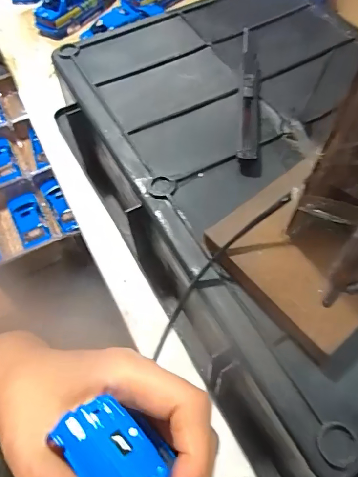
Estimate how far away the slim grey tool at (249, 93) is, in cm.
32.6
